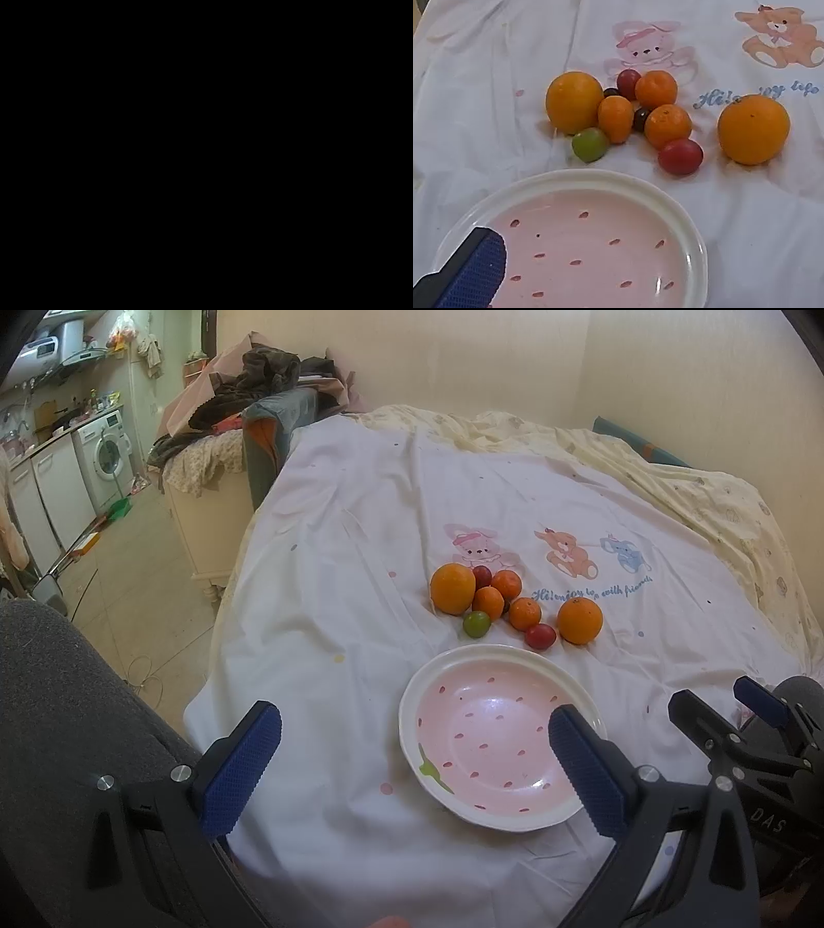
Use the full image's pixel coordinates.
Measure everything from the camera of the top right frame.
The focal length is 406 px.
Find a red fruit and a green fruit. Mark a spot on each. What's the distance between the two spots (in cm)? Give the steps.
Red fruit: at (680, 156), depth ≈ 34.5 cm
Green fruit: at (589, 143), depth ≈ 35.9 cm
Offset across the image ≈ 8.2 cm
Depth offset = 35.9 - 34.5 = 1.4 cm
Straight-line distance = √(offset across the image² + depth offset²) = √(8.2² + 1.4²) = 8.3 cm
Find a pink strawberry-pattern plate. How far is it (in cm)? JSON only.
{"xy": [690, 270], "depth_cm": 25.6}
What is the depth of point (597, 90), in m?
0.39
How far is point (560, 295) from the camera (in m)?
0.26
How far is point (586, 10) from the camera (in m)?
0.54
